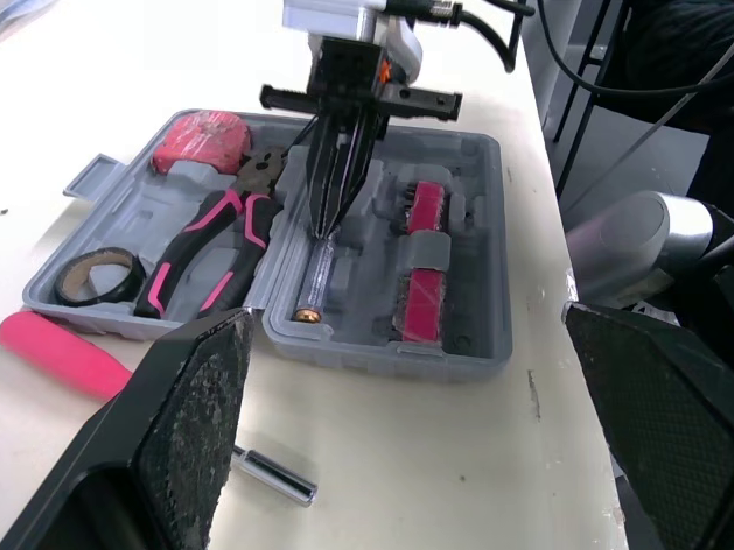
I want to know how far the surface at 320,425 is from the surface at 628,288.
0.315 meters
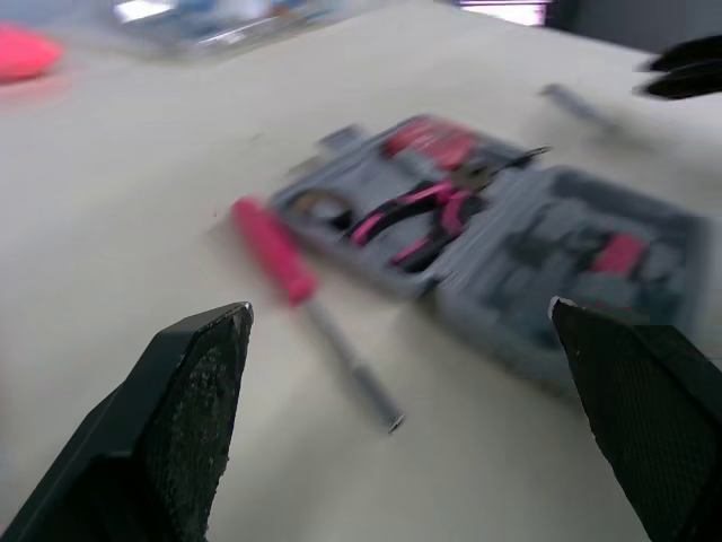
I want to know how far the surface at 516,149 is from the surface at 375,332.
0.210 meters
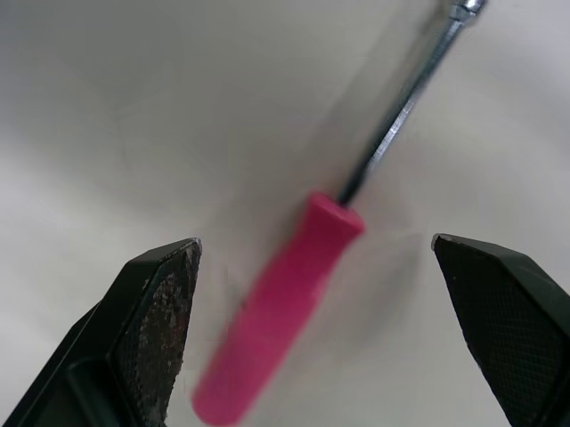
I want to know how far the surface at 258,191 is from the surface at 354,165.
0.032 meters
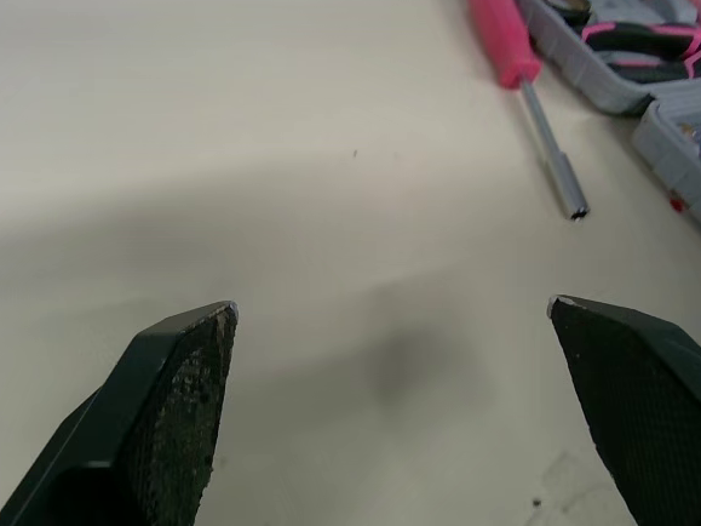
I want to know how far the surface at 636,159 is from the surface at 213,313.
0.225 meters
